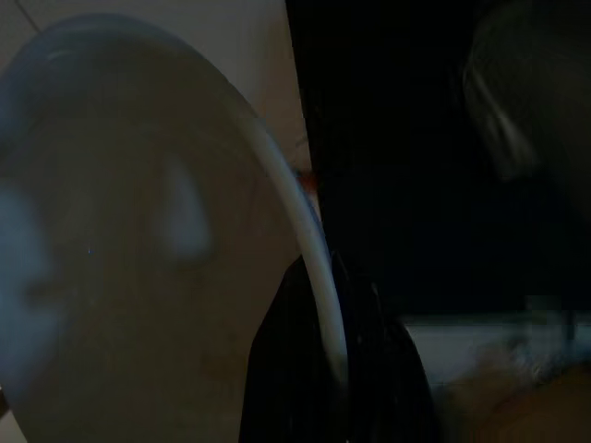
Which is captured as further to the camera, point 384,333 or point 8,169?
point 8,169

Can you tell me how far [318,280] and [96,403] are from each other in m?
0.129

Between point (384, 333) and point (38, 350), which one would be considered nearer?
point (384, 333)

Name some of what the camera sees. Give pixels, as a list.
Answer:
- large white plate [138, 267]

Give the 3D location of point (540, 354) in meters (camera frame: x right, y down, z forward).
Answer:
(0.366, 0.203, 0.574)

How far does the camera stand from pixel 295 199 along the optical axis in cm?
7.2

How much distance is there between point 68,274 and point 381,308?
13.6 cm

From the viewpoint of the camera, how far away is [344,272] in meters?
0.075

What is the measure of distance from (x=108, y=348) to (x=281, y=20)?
0.445m

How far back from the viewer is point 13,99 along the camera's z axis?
0.406 ft

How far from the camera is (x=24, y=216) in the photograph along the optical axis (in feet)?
0.489

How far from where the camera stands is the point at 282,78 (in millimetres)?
492

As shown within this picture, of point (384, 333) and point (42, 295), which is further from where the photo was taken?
point (42, 295)

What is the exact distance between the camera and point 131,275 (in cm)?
14.3

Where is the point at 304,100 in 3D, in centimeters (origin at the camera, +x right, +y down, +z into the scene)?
(0.5, -16.1, 49.9)

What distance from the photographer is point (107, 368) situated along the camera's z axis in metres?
0.146

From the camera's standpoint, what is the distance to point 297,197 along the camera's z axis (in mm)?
73

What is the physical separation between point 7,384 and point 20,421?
0.016 meters
